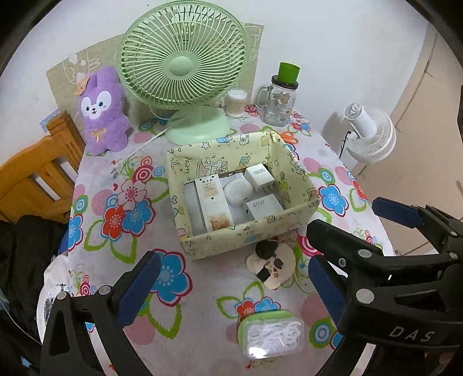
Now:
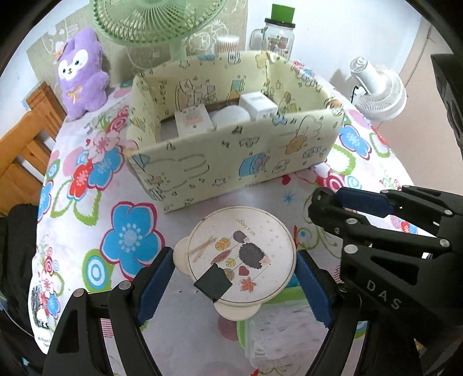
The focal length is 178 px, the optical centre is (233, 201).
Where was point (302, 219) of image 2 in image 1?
[283, 268]
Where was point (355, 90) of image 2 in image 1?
[348, 135]
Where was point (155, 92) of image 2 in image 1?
[182, 164]
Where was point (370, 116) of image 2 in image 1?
[360, 159]
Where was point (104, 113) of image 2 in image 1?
[127, 159]
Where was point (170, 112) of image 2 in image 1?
[192, 179]
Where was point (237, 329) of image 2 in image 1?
[238, 334]
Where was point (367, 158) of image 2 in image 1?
[343, 215]
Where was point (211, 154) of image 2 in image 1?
[230, 238]
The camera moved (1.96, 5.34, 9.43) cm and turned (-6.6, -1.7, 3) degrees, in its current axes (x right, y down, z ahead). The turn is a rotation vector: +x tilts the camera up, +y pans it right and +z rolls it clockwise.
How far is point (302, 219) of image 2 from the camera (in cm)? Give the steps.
Same point in image 1: (283, 268)
Lens distortion: too large to triangulate
Depth by eye ~ 18.7 cm
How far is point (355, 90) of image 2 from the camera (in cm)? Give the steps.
Same point in image 1: (348, 135)
Lens distortion: too large to triangulate
Depth by eye ~ 46.9 cm
